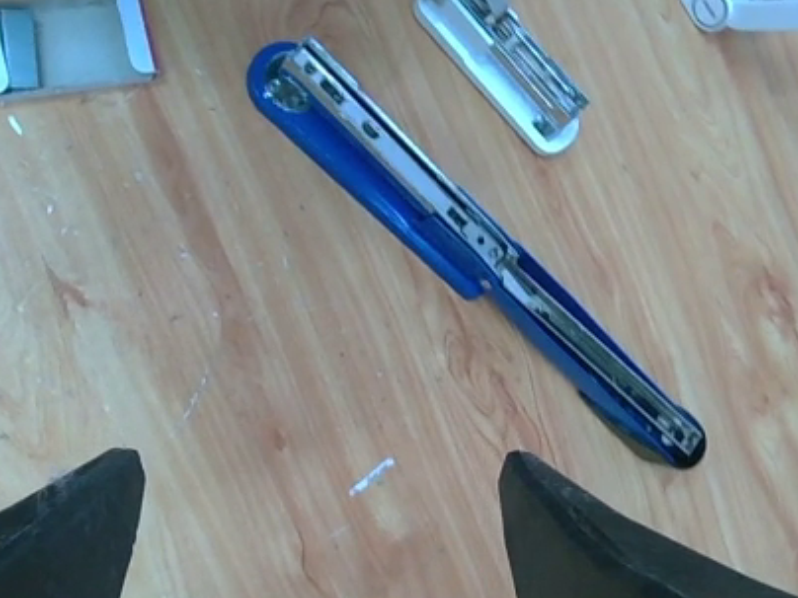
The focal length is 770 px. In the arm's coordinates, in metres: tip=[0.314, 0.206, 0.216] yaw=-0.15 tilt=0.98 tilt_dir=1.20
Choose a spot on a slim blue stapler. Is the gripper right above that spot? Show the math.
Slim blue stapler: pixel (303, 89)
Spot straight below the gripper: (197, 446)
Gap right in the image ≈ 0.041 m
Gap up in the image ≈ 0.159 m
Image right, in the arm's axes = (cos(yaw), sin(yaw)) = (cos(-0.15), sin(-0.15)) = (0.989, -0.149)
Image up, in the arm's axes = (-sin(yaw), cos(yaw)) = (0.149, 0.989)
Move = gap right × image right + gap up × image up = 0.041 × (0.989, -0.149) + 0.159 × (0.149, 0.989) = (0.064, 0.151) m
New position = tip + move = (0.314, 0.206) + (0.064, 0.151) = (0.378, 0.357) m
Distance to move = √(0.064² + 0.151²) = 0.164 m
Lined up (within 0.02 m)? 0.164 ≥ 0.02, so no
